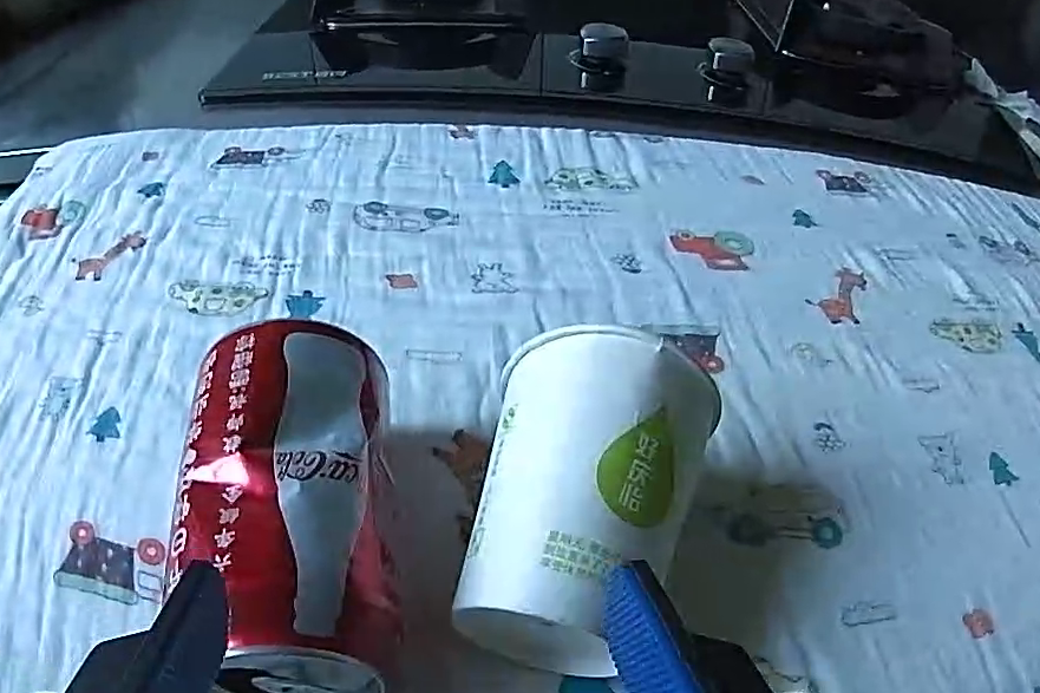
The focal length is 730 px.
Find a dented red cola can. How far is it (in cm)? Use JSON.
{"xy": [286, 494], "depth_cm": 17.7}
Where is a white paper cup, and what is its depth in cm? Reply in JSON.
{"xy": [607, 419], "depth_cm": 18.5}
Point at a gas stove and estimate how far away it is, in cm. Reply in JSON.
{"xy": [784, 57], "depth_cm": 55.2}
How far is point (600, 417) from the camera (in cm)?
18.5
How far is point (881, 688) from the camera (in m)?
0.183
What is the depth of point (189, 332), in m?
0.317
